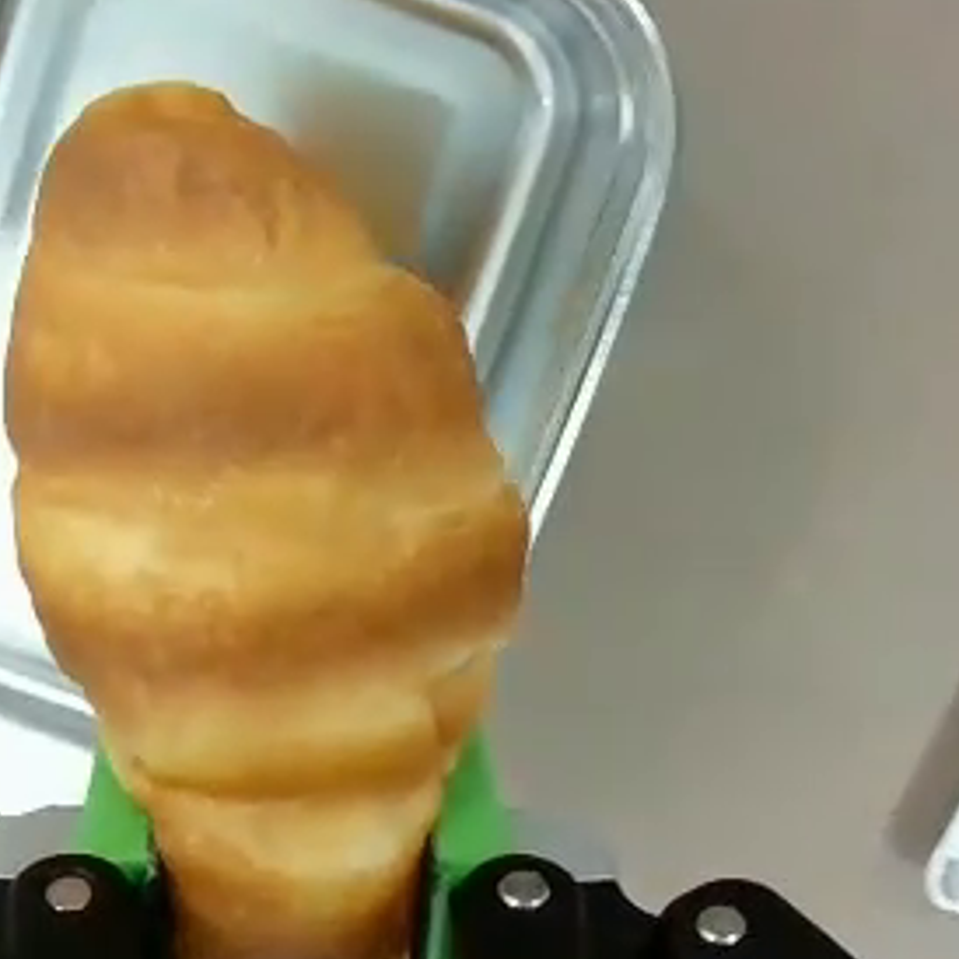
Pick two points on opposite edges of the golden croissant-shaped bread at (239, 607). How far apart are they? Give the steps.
True span ≈ 4.4 cm
Edges: (53, 653), (526, 538)
Span in pixels = sqrt((526 - 53)^2 + (653 - 538)^2) = 487 px
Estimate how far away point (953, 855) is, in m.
0.26
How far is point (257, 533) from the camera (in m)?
0.10
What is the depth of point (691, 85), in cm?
22.4
